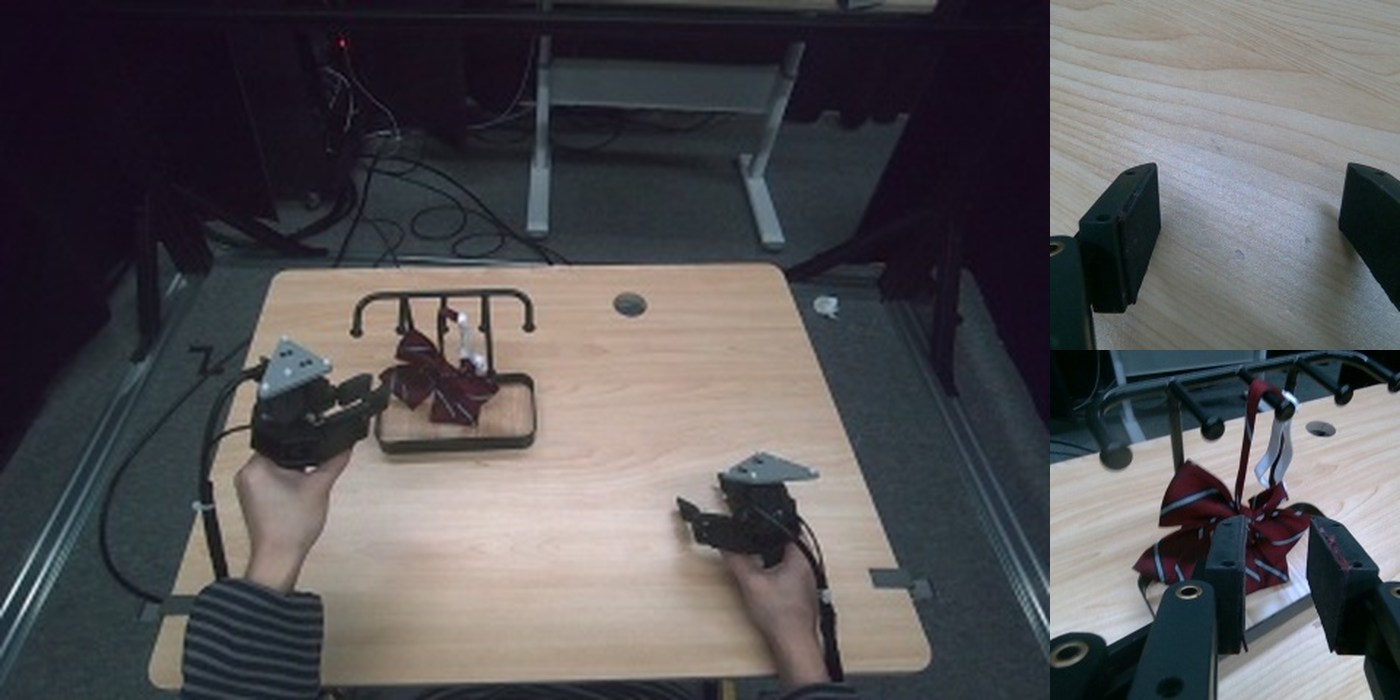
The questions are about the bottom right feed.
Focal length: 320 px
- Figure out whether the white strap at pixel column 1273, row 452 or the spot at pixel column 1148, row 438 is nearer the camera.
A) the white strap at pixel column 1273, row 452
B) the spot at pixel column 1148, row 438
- A
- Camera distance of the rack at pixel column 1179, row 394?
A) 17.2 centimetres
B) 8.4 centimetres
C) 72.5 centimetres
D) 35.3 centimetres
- A
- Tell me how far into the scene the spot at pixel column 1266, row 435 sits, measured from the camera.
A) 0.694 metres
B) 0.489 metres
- B
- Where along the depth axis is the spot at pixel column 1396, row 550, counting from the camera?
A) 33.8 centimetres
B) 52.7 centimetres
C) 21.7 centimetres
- A
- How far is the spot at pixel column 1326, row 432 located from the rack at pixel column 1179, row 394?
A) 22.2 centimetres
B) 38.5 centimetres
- B
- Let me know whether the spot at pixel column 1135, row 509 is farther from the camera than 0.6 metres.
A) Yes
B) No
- B
